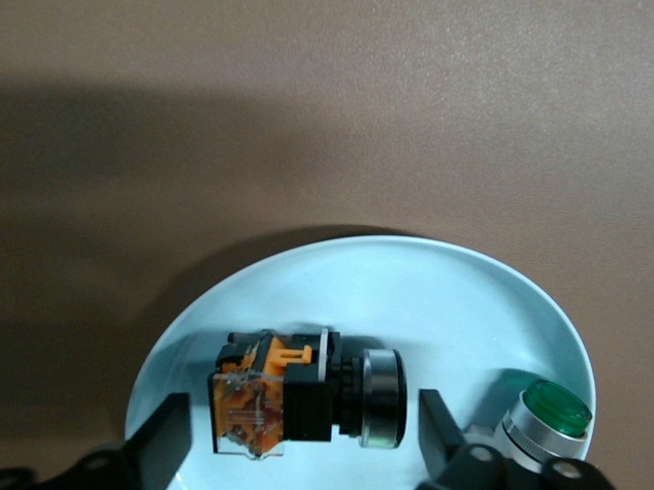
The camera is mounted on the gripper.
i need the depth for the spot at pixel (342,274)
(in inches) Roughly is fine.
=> 6 inches
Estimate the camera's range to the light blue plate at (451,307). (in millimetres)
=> 150 millimetres
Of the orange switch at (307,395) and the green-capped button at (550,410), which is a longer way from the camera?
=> the green-capped button
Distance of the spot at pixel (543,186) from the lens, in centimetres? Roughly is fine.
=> 14 centimetres
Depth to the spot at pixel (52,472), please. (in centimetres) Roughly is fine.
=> 17 centimetres
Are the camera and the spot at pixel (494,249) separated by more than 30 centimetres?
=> no
